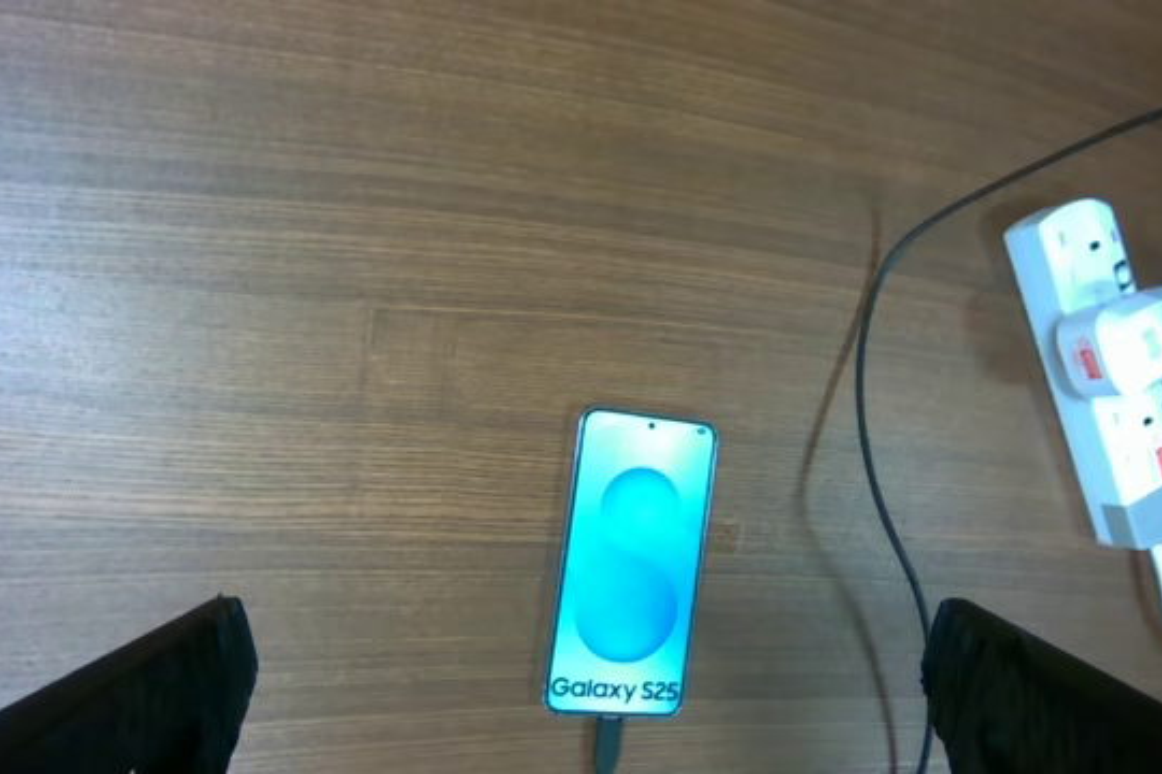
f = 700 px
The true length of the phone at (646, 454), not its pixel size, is 6 inches.
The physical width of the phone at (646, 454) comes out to 3 inches.
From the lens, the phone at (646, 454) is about 13 inches away.
